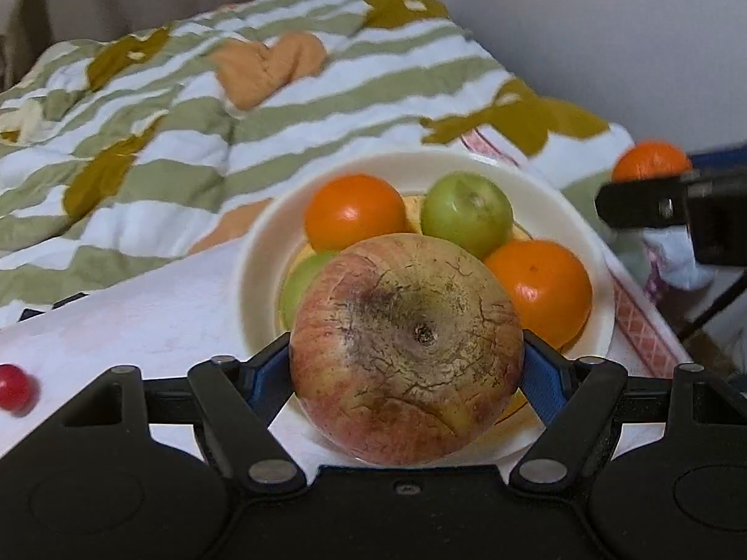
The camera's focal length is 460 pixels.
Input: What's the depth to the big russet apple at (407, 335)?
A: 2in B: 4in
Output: B
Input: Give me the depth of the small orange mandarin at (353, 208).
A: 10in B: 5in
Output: A
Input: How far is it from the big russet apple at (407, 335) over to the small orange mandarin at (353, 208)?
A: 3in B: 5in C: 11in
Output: B
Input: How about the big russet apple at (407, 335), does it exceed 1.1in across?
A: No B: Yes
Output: B
